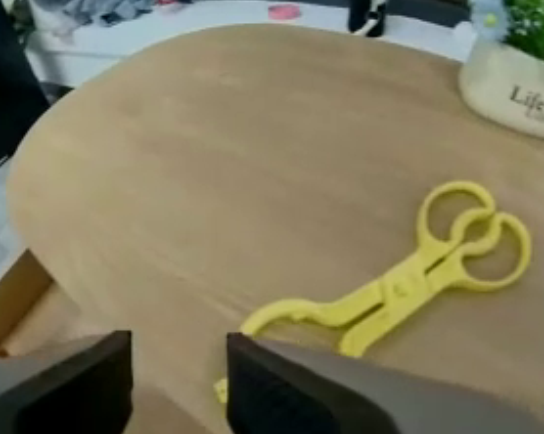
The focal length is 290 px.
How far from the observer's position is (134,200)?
0.214m

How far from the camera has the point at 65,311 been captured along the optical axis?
260 mm

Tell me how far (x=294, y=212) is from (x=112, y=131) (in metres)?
0.208

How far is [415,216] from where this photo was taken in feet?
0.714

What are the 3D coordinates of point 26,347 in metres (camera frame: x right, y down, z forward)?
(-0.249, 0.150, 0.231)

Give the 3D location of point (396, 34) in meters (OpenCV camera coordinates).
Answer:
(0.304, -0.400, 0.615)

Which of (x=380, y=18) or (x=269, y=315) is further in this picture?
(x=380, y=18)

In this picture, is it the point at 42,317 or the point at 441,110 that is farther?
the point at 441,110

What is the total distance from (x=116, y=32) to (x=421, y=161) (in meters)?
0.949

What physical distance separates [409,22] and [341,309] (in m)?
0.806

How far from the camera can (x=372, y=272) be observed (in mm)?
189

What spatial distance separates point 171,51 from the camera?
0.401 m

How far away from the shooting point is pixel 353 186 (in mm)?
232

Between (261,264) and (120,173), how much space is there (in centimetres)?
15.0

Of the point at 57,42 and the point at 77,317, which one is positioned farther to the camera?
the point at 57,42

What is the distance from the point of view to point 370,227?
0.686 ft

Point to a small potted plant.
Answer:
(539, 32)

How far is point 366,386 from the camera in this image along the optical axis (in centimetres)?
7.6
